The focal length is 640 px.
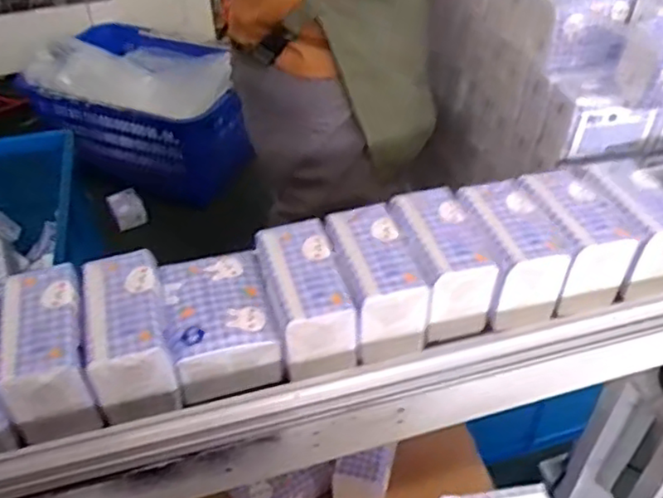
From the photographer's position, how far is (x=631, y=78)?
776 mm

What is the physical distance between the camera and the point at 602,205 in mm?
624

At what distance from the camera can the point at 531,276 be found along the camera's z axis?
1.871 feet

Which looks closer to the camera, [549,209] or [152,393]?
[152,393]

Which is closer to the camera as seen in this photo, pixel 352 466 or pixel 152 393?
pixel 152 393

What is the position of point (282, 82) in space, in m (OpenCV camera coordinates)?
(-0.069, -0.234, 0.902)

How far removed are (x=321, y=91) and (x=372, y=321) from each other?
0.436 metres

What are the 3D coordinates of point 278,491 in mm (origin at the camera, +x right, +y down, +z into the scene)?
(-66, 306, 807)

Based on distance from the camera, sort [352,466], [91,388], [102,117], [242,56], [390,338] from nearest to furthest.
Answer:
[91,388], [390,338], [352,466], [242,56], [102,117]

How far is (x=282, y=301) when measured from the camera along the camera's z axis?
0.541 meters

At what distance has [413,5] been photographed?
92.1 centimetres

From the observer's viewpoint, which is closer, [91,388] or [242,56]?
[91,388]

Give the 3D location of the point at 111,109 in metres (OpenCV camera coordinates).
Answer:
(-0.635, -0.401, 1.847)

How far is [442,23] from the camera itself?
1067 millimetres

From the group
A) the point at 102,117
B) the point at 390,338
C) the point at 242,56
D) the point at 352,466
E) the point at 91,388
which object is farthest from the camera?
the point at 102,117

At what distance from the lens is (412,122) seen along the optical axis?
0.992 m

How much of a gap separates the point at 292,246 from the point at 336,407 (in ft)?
0.489

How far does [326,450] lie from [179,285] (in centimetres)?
20.5

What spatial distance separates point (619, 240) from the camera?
23.13 inches

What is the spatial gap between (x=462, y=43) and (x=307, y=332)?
713 mm

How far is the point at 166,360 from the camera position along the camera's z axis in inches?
20.02

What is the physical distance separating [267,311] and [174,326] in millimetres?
79

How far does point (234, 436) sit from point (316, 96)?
517 millimetres
